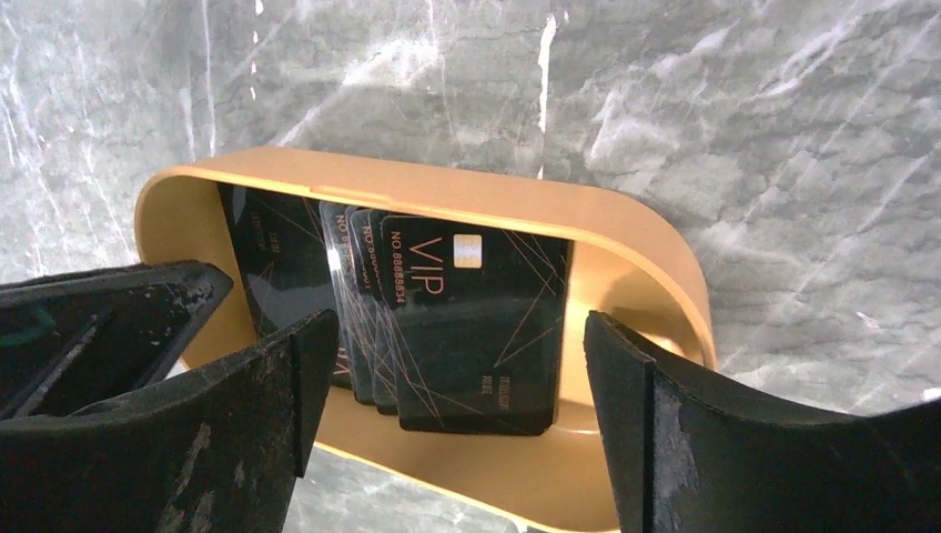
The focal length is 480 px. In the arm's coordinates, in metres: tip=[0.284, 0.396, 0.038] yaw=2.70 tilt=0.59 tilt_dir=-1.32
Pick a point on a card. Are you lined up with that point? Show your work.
Card: pixel (472, 285)
Going straight down, the gripper lands at: (472, 311)
Gap right in the image ≈ -0.001 m
Gap up in the image ≈ 0.009 m
Image right, in the arm's axes = (cos(yaw), sin(yaw)) = (cos(2.70), sin(2.70)) = (-0.904, 0.427)
Image up, in the arm's axes = (-sin(yaw), cos(yaw)) = (-0.427, -0.904)
Move = gap right * image right + gap up * image up = -0.001 * (-0.904, 0.427) + 0.009 * (-0.427, -0.904) = (-0.003, -0.009) m
Target = tip + move = (0.284, 0.396) + (-0.003, -0.009) = (0.281, 0.387) m
Length of the move = sqrt((-0.003)^2 + (-0.009)^2) = 0.009 m
Lined up (within 0.02 m)? 0.009 < 0.02, so yes
